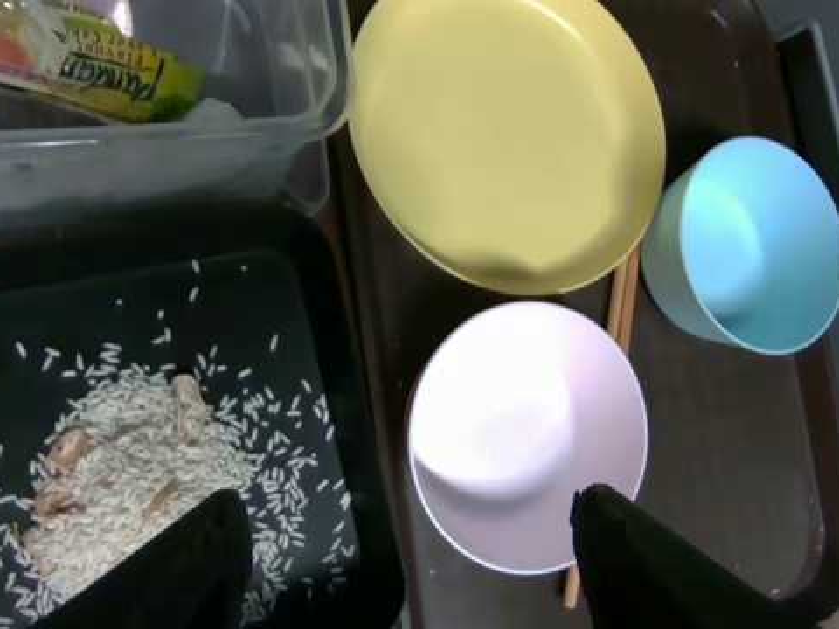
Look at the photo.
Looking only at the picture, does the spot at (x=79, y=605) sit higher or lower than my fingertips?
In the picture, the spot at (x=79, y=605) appears lower than the fingertips.
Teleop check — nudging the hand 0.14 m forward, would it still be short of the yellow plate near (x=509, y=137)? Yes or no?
yes
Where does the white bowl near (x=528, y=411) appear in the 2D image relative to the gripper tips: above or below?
In the 2D image, the white bowl near (x=528, y=411) is above the gripper tips.
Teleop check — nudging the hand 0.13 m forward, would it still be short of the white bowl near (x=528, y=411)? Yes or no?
yes
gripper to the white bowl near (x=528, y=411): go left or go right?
Going by the photo, right.
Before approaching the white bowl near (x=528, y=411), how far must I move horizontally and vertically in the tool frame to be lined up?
The gripper should go 0.066 m to the right and 0.107 m down.
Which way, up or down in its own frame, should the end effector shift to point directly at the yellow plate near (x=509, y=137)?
It's up.
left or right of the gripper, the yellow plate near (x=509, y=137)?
right
